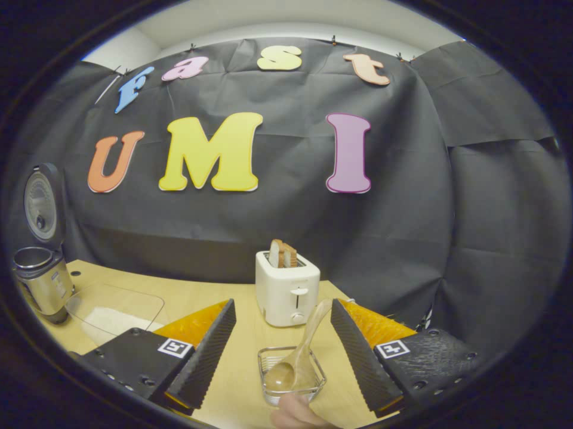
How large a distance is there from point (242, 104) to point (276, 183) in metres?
0.359

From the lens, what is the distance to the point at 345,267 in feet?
2.125

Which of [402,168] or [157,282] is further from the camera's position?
[402,168]

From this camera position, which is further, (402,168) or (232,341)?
(402,168)

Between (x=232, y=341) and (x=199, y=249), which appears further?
(x=199, y=249)

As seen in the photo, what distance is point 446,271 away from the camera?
55.1 cm

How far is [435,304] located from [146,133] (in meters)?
1.388

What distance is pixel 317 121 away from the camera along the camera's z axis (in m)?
0.583

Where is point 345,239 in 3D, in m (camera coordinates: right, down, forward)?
(0.196, 0.090, 0.629)

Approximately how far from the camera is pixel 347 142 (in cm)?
57.3

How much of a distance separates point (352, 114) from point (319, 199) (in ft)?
1.210

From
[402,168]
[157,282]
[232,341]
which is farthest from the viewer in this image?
[402,168]

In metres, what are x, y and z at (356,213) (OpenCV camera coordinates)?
(0.228, -0.007, 0.612)

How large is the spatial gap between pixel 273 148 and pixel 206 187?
9.70 inches

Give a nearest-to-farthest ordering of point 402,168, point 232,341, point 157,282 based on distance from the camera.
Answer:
point 232,341 < point 157,282 < point 402,168

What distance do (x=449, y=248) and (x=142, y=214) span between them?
1.143 meters

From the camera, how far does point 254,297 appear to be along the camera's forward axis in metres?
0.518

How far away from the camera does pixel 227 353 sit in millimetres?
256

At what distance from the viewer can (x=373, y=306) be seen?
596mm

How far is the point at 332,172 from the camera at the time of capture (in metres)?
0.578

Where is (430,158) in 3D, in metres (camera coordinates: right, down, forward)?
(0.543, -0.256, 0.573)

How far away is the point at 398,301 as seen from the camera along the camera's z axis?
56.8cm

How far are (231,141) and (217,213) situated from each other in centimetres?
26.3
